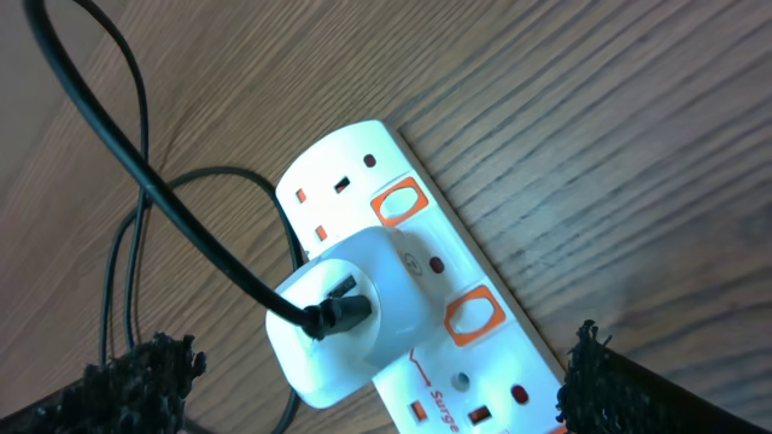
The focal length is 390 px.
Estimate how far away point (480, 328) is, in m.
0.149
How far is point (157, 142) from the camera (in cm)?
29.8
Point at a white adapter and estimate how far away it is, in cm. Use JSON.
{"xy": [404, 308], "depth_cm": 12.8}
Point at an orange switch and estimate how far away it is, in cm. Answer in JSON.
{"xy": [473, 316], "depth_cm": 15.0}
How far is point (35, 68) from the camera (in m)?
0.347
